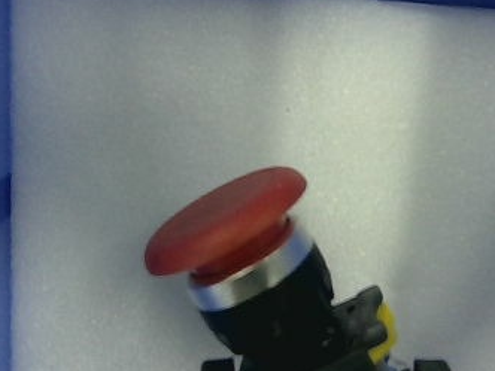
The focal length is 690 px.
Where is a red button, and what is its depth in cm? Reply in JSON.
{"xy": [237, 224], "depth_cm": 14.6}
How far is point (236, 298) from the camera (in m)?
0.147
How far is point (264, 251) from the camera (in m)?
0.148
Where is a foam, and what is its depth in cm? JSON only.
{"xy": [470, 143], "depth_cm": 18.5}
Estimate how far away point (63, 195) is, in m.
0.184
